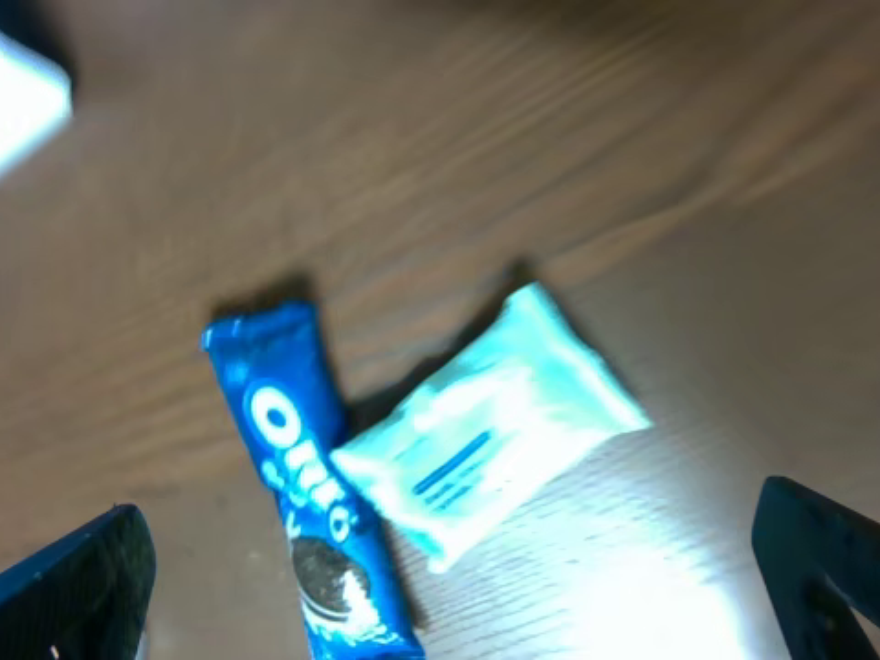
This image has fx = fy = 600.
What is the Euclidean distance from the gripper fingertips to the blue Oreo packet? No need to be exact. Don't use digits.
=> Twenty-one centimetres
